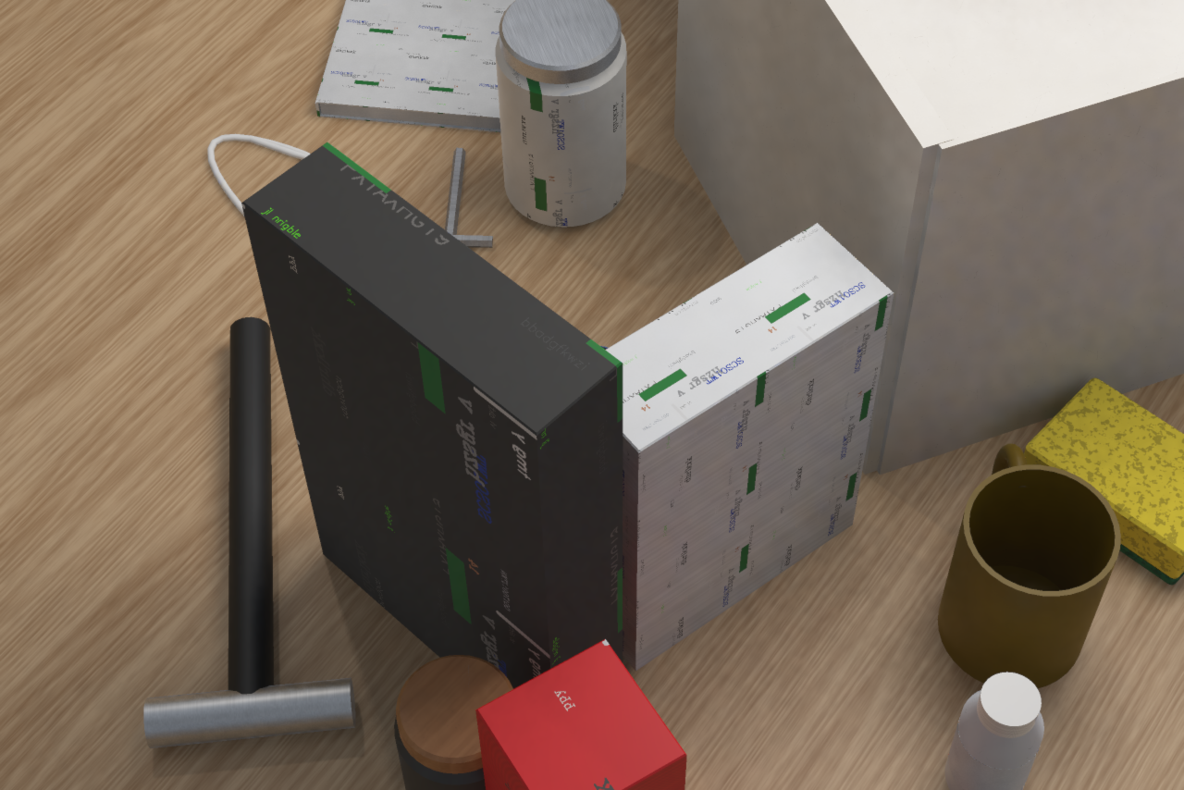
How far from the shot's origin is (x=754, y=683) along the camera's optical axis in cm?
107.5

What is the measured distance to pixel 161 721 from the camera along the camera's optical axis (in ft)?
3.404

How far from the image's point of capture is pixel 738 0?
111.8cm

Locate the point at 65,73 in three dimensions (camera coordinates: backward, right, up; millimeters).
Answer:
(-1365, -369, 225)

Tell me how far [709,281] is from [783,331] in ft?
0.985

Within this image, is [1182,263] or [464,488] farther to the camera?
[1182,263]

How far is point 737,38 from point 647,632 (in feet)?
1.154

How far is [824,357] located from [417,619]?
27.7 centimetres

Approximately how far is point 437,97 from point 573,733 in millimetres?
598

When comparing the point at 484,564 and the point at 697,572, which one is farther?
the point at 697,572

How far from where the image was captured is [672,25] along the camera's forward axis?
4.548 feet

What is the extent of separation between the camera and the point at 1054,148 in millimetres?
965

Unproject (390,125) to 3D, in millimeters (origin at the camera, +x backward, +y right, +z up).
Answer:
(-1331, -138, 184)

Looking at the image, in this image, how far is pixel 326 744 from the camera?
1.056 metres

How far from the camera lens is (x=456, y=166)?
51.11 inches

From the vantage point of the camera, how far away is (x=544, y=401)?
81.4cm

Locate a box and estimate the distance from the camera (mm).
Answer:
(744, 433), 964 mm

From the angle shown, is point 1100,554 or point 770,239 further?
point 770,239
